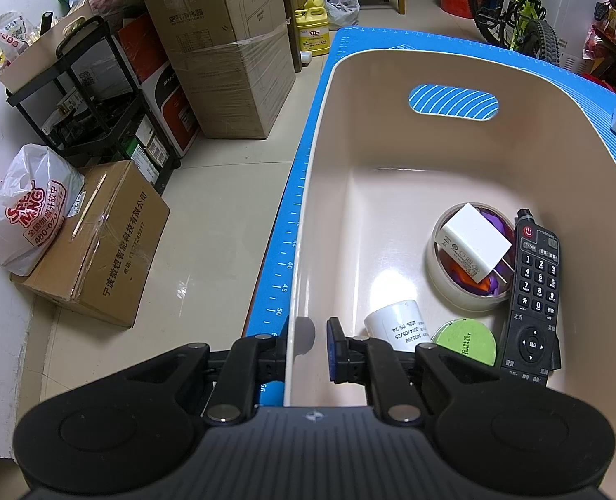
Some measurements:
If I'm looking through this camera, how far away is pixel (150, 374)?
approximately 7.2 cm
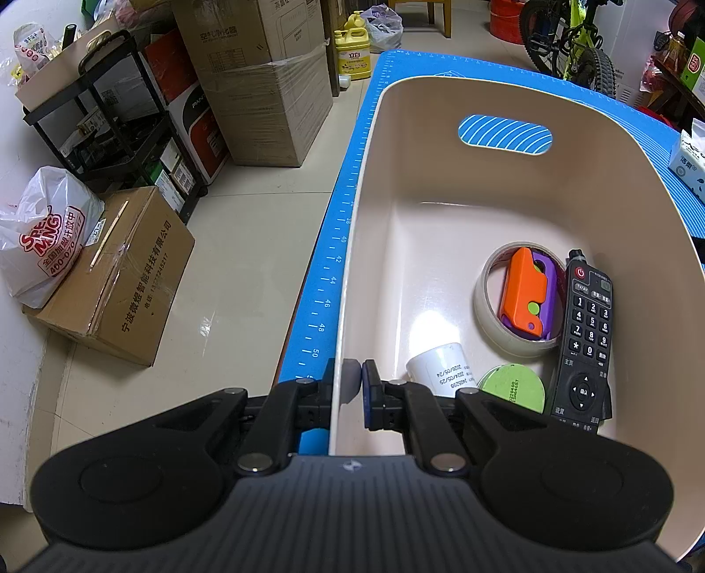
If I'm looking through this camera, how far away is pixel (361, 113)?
approximately 36.2 cm
